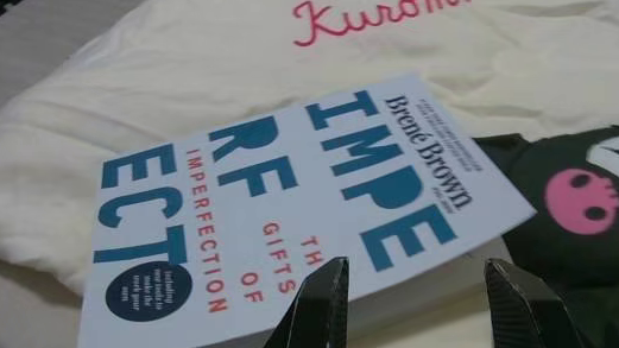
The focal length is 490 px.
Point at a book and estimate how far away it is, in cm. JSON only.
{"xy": [282, 203], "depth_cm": 24.4}
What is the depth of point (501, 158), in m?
0.282
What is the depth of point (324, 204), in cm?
24.1
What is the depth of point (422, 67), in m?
0.330
